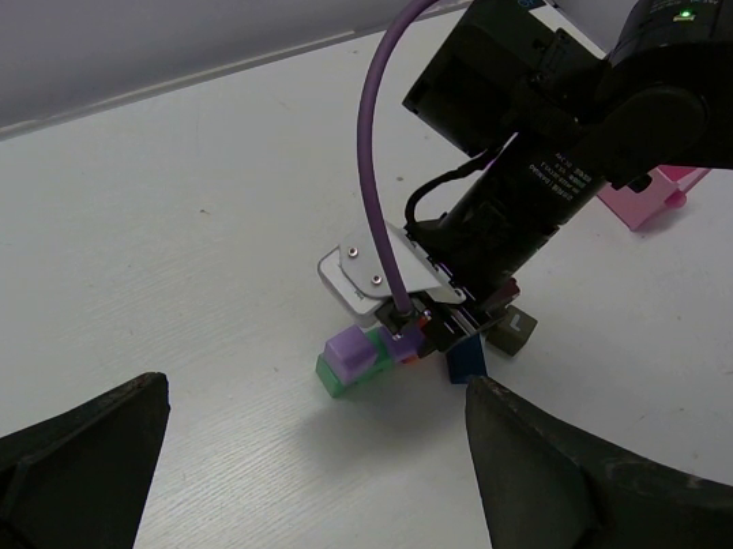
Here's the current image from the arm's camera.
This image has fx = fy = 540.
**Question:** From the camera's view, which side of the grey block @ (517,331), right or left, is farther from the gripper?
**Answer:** Right

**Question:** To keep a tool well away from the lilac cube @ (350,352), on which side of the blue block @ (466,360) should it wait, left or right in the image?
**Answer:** Right

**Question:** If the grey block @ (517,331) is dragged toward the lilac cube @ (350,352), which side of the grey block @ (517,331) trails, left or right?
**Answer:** Right

